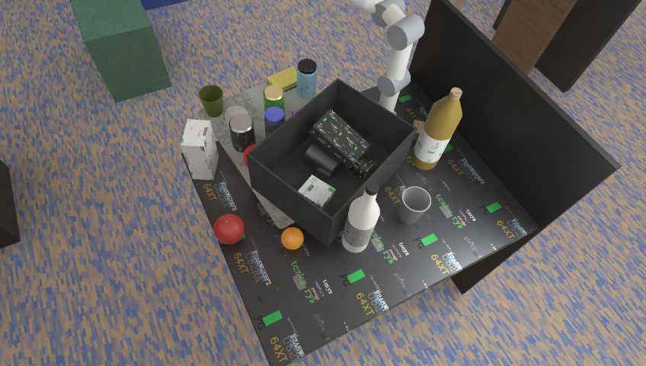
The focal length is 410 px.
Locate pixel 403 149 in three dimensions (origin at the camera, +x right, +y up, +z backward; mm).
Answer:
(237, 100, -1197)

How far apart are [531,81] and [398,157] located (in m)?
0.41

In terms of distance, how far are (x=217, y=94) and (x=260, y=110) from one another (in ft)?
0.49

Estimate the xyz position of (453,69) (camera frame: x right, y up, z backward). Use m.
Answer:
(0.426, 0.369, -1.323)

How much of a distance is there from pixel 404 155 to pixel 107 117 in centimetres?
170.6

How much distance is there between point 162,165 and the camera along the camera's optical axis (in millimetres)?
2048

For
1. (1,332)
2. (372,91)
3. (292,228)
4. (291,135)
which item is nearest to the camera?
(292,228)

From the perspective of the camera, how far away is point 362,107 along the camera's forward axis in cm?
127.9

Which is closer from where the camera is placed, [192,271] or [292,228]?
[292,228]

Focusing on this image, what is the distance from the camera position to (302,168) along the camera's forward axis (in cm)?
128.5

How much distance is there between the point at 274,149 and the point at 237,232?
0.27 m

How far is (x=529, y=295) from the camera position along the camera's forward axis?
182.4 centimetres

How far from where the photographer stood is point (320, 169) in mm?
1228

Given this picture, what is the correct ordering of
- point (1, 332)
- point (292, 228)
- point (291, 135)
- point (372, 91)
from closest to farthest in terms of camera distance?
1. point (292, 228)
2. point (291, 135)
3. point (372, 91)
4. point (1, 332)

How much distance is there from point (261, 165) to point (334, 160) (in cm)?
24.2

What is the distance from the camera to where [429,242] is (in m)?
1.19

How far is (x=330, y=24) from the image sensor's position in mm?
2728

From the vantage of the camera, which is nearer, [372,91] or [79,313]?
[372,91]

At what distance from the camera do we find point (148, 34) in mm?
2016

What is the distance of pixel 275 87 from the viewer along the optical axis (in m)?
1.30

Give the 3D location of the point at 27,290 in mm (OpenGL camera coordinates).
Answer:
(-1228, -447, -1682)

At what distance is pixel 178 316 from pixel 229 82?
4.411 feet
